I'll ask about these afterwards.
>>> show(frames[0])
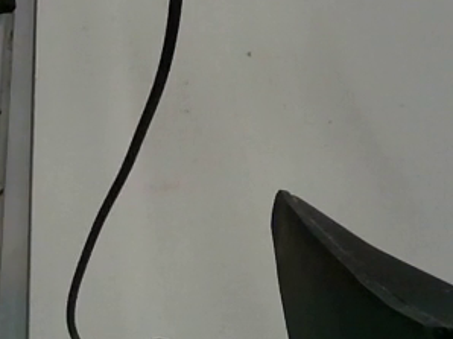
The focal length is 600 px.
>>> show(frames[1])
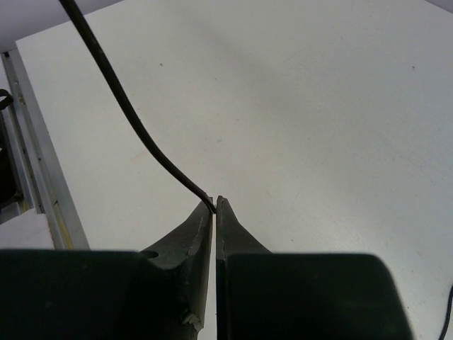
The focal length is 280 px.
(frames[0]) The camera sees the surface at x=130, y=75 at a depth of 0.547 m.
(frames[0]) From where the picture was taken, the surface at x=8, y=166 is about 0.470 m away.
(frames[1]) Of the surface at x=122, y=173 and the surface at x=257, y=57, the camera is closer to the surface at x=122, y=173.
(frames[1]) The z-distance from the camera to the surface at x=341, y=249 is 0.298 m.
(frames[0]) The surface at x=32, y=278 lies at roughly 0.409 m from the camera.
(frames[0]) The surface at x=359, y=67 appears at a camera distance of 0.611 m.
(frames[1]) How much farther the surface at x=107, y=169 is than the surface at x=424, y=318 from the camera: 0.114 m.
